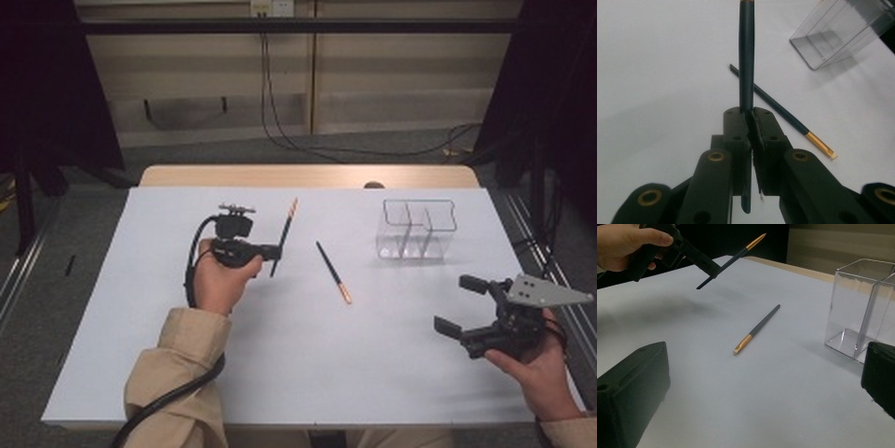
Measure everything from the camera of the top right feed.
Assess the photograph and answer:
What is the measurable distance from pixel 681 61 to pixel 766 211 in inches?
6.10

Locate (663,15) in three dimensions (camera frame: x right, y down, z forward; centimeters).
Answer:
(-8.9, -10.4, 21.0)

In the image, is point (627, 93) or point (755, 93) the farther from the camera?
point (755, 93)

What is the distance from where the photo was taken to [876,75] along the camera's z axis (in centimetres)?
36.0

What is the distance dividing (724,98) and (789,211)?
13.7 centimetres

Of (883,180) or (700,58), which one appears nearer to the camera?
(700,58)

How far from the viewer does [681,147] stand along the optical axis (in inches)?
6.13

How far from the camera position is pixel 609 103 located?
145 millimetres

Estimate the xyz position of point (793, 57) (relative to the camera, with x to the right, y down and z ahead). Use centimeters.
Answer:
(6.4, -7.3, 27.9)

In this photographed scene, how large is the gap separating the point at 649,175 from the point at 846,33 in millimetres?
248

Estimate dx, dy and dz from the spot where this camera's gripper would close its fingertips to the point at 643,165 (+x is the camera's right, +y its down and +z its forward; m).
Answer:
(-0.072, 0.030, 0.023)

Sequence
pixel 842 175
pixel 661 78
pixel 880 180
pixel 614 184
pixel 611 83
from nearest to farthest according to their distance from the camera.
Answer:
pixel 614 184
pixel 611 83
pixel 661 78
pixel 842 175
pixel 880 180

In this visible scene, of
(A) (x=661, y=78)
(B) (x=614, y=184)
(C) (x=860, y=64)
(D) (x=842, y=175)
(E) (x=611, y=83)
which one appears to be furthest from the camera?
(C) (x=860, y=64)

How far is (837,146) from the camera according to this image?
237 mm

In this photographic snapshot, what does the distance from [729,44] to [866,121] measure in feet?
0.682

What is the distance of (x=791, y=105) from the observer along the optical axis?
23.3 cm

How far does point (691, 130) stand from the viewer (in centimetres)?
16.6

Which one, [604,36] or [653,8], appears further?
[653,8]

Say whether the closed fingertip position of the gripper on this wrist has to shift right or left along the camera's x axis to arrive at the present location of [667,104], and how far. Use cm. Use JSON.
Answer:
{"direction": "left", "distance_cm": 6.6}

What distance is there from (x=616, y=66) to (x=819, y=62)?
0.778ft

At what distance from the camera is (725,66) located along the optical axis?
0.216 metres

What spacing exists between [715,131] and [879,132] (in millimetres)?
233

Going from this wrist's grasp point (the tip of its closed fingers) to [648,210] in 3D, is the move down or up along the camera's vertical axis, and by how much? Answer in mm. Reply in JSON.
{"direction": "down", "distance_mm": 18}

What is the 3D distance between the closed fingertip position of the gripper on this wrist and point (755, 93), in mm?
108

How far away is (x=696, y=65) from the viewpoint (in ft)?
0.651

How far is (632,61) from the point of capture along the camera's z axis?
0.169 metres

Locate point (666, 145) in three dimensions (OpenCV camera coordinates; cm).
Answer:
(-6.1, 2.5, 15.1)
